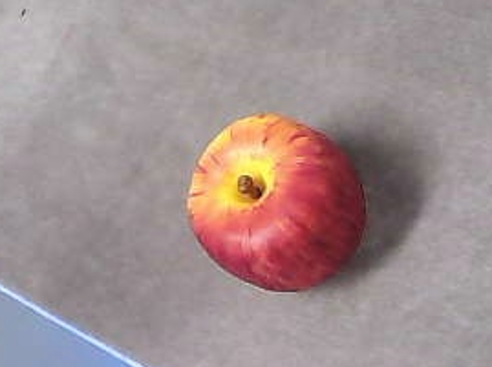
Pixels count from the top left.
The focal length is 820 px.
narrower than 0.04 m, the apple?
a. No b. Yes
=> a. No
From the camera, how far is the apple?
a. 0.158 m b. 0.078 m c. 0.320 m
=> c. 0.320 m
